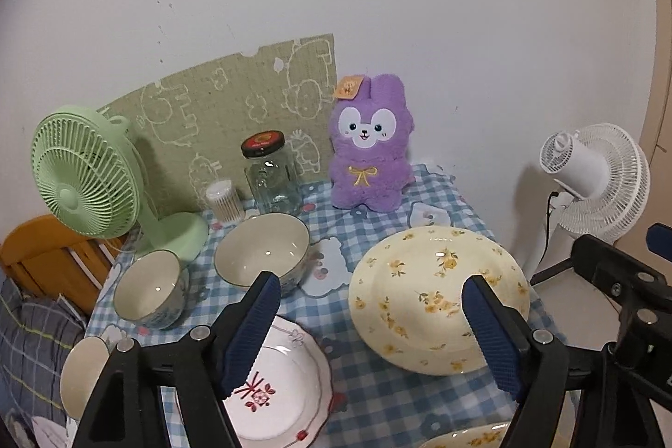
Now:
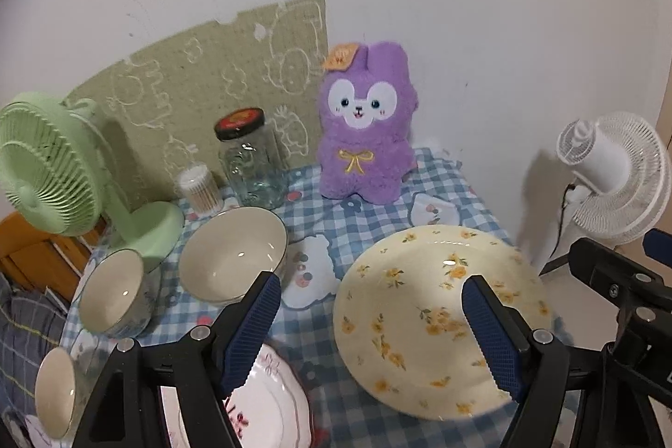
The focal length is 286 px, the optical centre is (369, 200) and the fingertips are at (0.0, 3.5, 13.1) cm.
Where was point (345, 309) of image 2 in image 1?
[357, 291]
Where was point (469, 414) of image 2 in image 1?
[462, 371]
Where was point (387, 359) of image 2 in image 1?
[393, 330]
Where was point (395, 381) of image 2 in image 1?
[400, 345]
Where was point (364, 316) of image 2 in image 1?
[373, 297]
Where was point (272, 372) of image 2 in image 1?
[298, 344]
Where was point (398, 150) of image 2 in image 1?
[398, 166]
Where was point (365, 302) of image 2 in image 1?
[373, 286]
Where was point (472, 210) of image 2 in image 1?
[462, 214]
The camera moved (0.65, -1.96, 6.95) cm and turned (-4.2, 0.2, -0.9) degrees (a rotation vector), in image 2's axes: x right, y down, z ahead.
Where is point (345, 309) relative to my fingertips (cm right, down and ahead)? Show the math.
In image 1: (357, 291)
Lens distortion: small
With the camera's turn undone = (357, 291) rotated by (4.2, -0.2, 0.9) degrees = (355, 268)
Parallax in y = 268 - 309 = -41 px
Pixels from centre = 268 - 200 = 68 px
Depth = (focal length * move down - pixels from centre * move ahead) / parallax = (286 * (-1.96) - 68 * 6.95) / (-41) = (-560.56 - 472.6) / (-41) = -1033.16 / (-41) = 25.2 cm
Right of the camera ~ -2.2 cm
Down from the camera ~ 10.1 cm
From the fingertips = (right, down, depth) - fingertips = (-2.2, 10.1, 25.2) - (0.0, 3.5, 13.1) = (-2.2, 6.6, 12.1) cm
Between the fingers? no
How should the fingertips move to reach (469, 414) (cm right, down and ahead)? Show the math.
In image 1: (462, 371)
Lens distortion: too large to triangulate
Depth by eye ~ 15.9 cm
Right of the camera ~ 7.5 cm
Down from the camera ~ 16.0 cm
From the fingertips = (right, down, depth) - fingertips = (7.5, 16.0, 15.9) - (0.0, 3.5, 13.1) = (7.5, 12.5, 2.8) cm
Between the fingers? no
